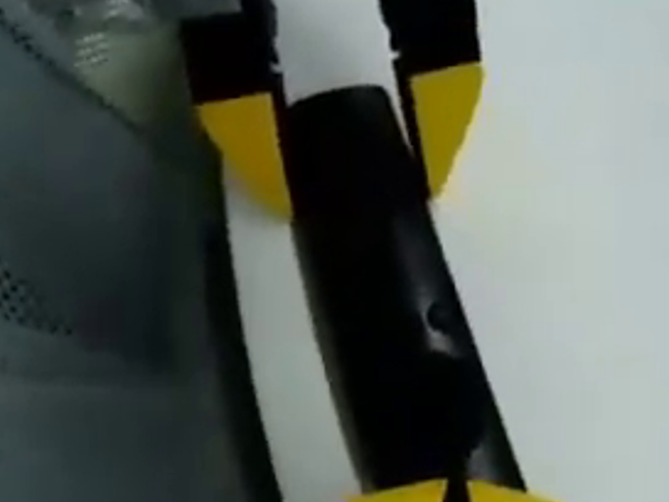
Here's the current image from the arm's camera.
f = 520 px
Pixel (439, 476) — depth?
125 mm from the camera.
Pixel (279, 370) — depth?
153 mm from the camera.
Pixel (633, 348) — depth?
142 mm from the camera.
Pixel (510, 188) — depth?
166 mm from the camera.
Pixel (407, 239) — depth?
152 mm from the camera.
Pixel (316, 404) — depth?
148 mm from the camera.
